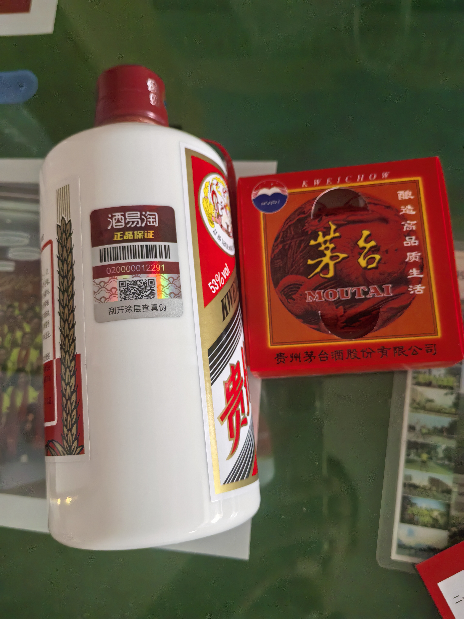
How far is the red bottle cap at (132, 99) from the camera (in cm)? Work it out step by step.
Opposite edges: (98, 95), (165, 95)
Actual size ≈ 3.0 cm
Size in pixels = 165 - 98 = 67 px
Focal length ≈ 480 px
Distance from the camera = focal length × actual size / size in pixels = 480 × 3.0 / 67 = 21.5 cm
